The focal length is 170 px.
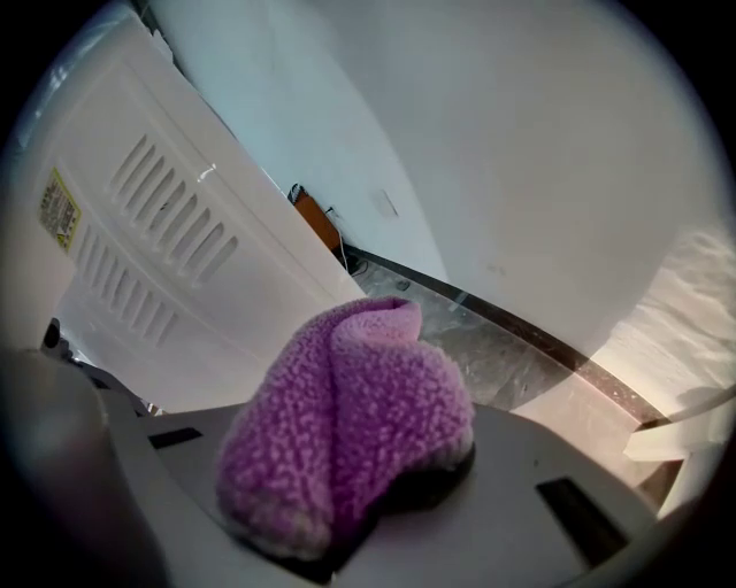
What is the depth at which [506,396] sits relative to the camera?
1.081 ft

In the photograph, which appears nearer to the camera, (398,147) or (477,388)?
(398,147)

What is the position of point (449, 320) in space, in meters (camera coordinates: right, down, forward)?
(0.280, 0.094, 0.562)

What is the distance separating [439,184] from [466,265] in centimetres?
21.8

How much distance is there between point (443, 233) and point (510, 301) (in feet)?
0.770

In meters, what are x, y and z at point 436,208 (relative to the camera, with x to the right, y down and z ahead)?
(0.154, -0.192, 0.352)

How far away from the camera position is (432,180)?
29.7 centimetres

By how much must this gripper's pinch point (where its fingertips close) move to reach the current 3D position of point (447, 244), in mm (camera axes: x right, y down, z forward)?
(212, -181, 307)

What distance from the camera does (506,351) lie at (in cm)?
39.8

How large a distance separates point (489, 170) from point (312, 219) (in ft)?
3.700

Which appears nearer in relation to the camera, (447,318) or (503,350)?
(503,350)

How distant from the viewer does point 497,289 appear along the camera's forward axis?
0.369m

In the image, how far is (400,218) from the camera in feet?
1.631

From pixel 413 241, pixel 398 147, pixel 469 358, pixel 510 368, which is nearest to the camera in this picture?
pixel 398 147

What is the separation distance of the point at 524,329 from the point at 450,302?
10.70 inches

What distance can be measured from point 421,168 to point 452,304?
0.461 meters

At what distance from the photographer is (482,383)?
390 millimetres

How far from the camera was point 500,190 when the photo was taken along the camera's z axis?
20.3cm

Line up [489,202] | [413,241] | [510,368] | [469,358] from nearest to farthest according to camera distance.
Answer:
[489,202] < [510,368] < [469,358] < [413,241]

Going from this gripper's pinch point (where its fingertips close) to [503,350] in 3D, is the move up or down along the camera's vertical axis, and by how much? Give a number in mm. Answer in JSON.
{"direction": "down", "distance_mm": 109}

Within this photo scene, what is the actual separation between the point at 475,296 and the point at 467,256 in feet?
0.507

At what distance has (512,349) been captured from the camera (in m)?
0.390

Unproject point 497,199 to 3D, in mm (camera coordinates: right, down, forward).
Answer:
(207, -151, 219)

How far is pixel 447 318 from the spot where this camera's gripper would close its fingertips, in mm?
546

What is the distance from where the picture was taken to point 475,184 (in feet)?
0.760
